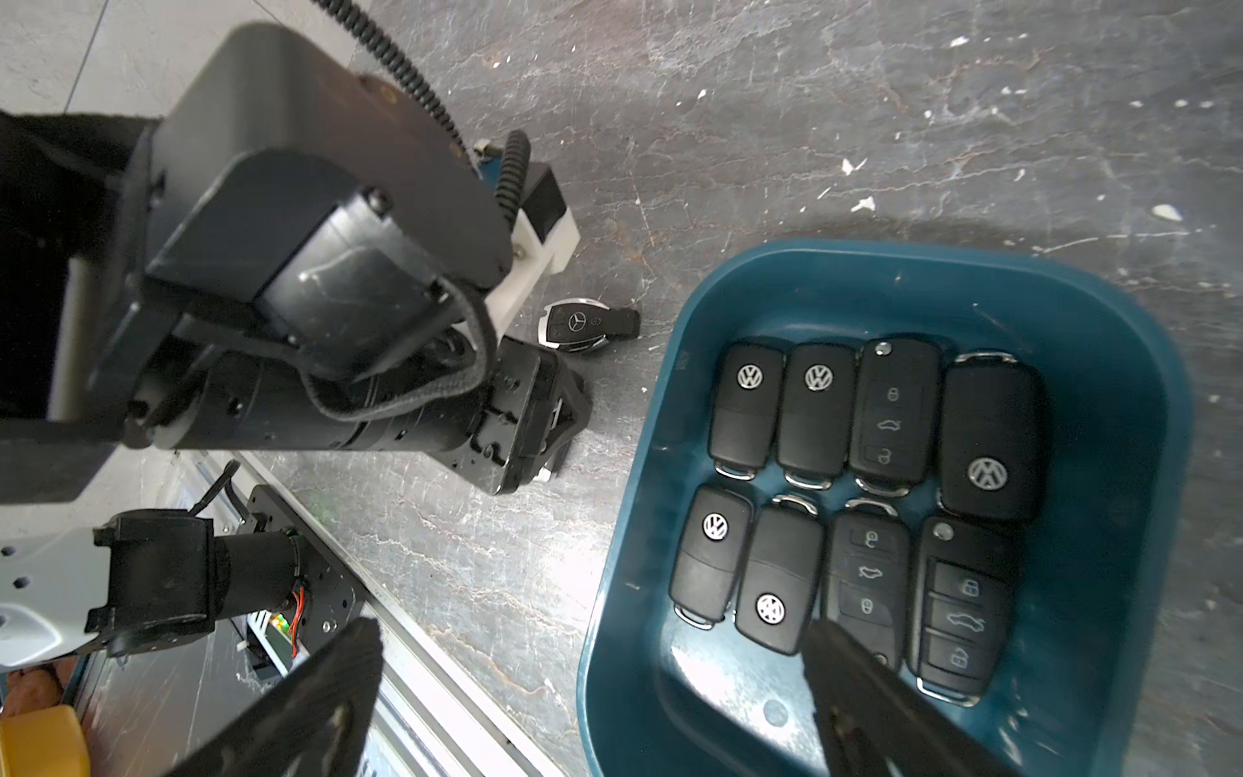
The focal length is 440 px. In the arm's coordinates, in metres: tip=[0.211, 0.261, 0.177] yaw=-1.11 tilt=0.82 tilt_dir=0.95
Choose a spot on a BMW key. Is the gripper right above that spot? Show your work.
BMW key: pixel (748, 379)
Where the gripper would land: (731, 562)
Offset right in the image ≈ 0.016 m
Offset up in the image ≈ 0.087 m
Image right, in the arm's axes = (cos(yaw), sin(yaw)) = (cos(-1.11), sin(-1.11)) = (0.445, -0.896)
Image up, in the arm's axes = (-sin(yaw), cos(yaw)) = (0.896, 0.445)
Move = offset right × image right + offset up × image up = 0.016 × (0.445, -0.896) + 0.087 × (0.896, 0.445) = (0.085, 0.024) m
Goal = tip + move = (0.211, 0.261) + (0.085, 0.024) = (0.296, 0.285) m
Distance to move = √(0.085² + 0.024²) = 0.088 m
Lined up (within 0.02 m)? 0.088 ≥ 0.02, so no
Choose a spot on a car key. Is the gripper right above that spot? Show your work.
Car key: pixel (779, 584)
Where the gripper would land: (731, 562)
Offset right in the image ≈ 0.022 m
Offset up in the image ≈ -0.009 m
Image right, in the arm's axes = (cos(yaw), sin(yaw)) = (cos(-1.11), sin(-1.11)) = (0.445, -0.896)
Image up, in the arm's axes = (-sin(yaw), cos(yaw)) = (0.896, 0.445)
Move = offset right × image right + offset up × image up = 0.022 × (0.445, -0.896) + (-0.009) × (0.896, 0.445) = (0.002, -0.024) m
Goal = tip + move = (0.211, 0.261) + (0.002, -0.024) = (0.213, 0.237) m
Distance to move = √(0.002² + (-0.024)²) = 0.024 m
Lined up (within 0.02 m)? 0.024 ≥ 0.02, so no
